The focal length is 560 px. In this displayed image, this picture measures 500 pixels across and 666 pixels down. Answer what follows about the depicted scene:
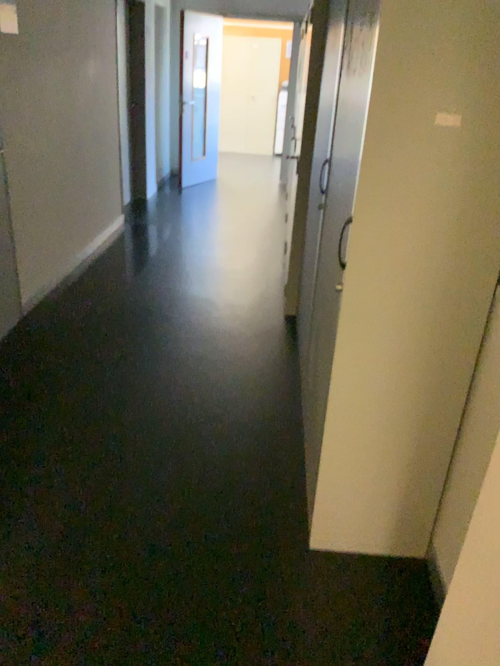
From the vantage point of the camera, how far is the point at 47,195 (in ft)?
11.8

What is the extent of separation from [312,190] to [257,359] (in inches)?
38.3

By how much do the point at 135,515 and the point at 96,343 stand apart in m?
1.40

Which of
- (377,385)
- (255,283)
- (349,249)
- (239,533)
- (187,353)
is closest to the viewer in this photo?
(349,249)

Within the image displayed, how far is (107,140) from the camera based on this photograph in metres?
4.82

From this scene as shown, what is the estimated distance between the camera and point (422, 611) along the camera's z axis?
1.74 metres

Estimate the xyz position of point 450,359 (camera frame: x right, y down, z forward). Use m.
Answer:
(0.57, 0.09, 1.59)

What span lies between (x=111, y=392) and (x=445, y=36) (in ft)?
6.95

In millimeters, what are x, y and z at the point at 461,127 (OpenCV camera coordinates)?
(507, -474, 1339)

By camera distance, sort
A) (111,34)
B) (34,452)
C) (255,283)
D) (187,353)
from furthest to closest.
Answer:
(111,34), (255,283), (187,353), (34,452)

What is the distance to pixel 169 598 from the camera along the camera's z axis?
67.8 inches

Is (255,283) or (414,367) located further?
(255,283)

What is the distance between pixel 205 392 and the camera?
282 centimetres

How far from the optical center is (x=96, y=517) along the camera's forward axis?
2.04 metres

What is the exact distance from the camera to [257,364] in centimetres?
310

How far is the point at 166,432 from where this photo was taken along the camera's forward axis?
8.23 feet

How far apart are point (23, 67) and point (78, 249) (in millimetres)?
1455

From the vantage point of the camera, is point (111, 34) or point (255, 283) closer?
point (255, 283)

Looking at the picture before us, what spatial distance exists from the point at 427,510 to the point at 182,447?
41.2 inches

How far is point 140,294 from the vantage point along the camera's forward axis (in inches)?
155

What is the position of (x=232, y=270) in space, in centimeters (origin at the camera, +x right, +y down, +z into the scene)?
(-14, -44, 442)

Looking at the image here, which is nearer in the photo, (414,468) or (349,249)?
(349,249)

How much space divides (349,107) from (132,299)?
7.73ft
